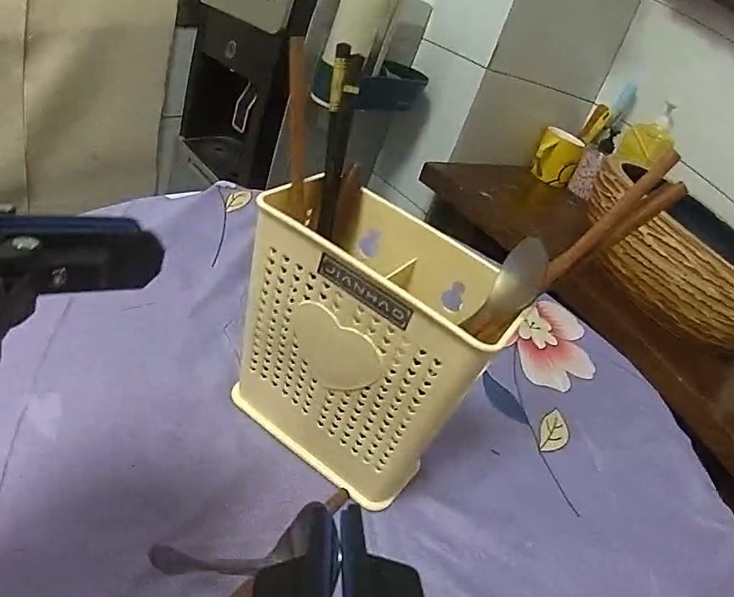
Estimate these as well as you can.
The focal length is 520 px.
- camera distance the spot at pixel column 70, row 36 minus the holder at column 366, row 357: 51.0 centimetres
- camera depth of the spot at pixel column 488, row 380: 44.3 centimetres
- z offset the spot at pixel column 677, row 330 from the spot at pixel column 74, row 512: 40.1 centimetres
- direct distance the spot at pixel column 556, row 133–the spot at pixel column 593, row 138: 10.9 centimetres
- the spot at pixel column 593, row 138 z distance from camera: 100.3 centimetres
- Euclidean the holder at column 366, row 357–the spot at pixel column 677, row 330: 58.6 centimetres
